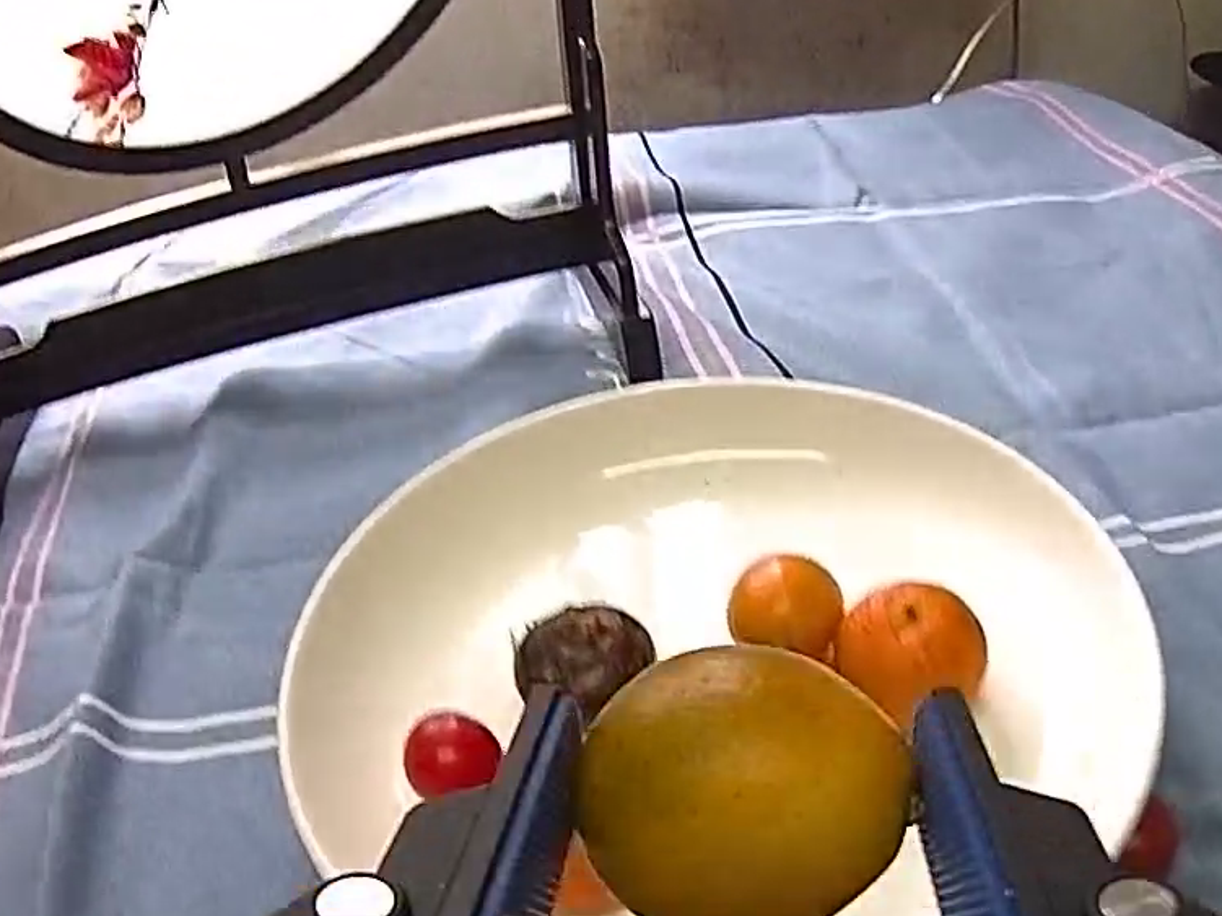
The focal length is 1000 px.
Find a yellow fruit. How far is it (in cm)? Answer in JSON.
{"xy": [742, 789], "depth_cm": 10.4}
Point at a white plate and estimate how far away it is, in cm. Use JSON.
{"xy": [643, 495], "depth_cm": 36.5}
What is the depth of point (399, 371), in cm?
47.1
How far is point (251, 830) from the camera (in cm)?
26.1
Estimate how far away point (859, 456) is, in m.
0.367
